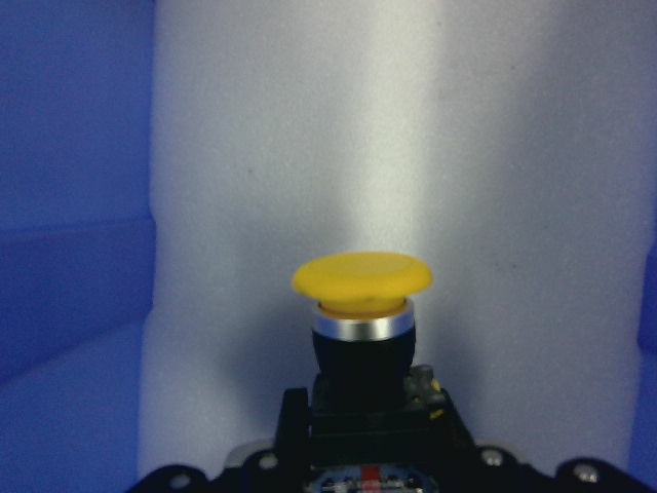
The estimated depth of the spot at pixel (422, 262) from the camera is 164mm.
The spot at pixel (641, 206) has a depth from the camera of 164mm.
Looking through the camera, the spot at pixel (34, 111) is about 107mm away.
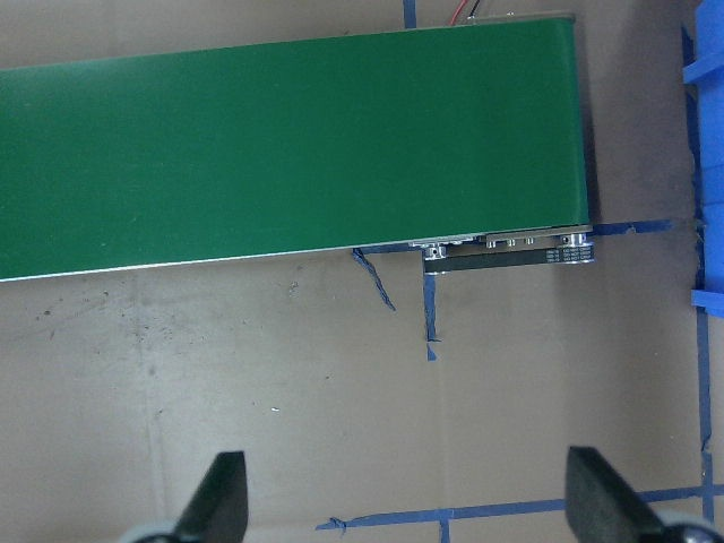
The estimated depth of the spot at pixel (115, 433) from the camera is 459mm.
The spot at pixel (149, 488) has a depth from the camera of 462mm.
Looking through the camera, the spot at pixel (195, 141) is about 378mm away.
